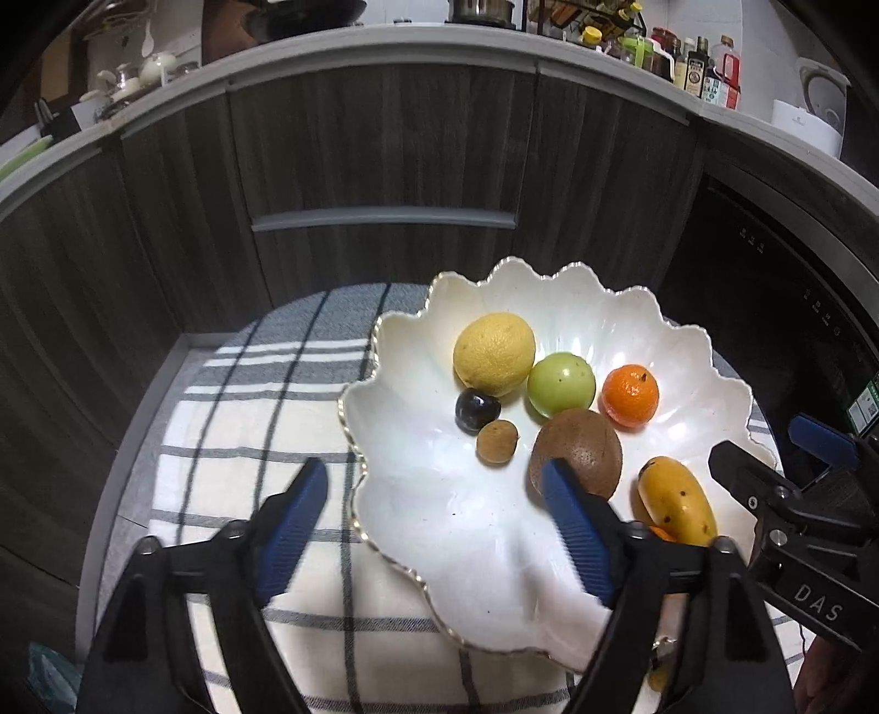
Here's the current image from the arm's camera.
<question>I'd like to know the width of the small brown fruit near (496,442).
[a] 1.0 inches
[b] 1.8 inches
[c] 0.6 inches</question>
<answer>a</answer>
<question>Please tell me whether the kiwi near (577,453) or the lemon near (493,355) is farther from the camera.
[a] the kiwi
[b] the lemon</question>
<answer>b</answer>
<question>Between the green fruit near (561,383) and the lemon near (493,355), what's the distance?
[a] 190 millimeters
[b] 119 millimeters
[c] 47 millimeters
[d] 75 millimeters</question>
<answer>c</answer>
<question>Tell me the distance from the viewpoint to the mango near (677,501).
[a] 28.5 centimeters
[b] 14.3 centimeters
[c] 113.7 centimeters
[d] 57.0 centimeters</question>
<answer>b</answer>
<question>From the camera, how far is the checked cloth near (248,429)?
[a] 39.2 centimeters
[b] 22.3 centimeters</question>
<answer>b</answer>
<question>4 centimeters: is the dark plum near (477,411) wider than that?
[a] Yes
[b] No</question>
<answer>b</answer>
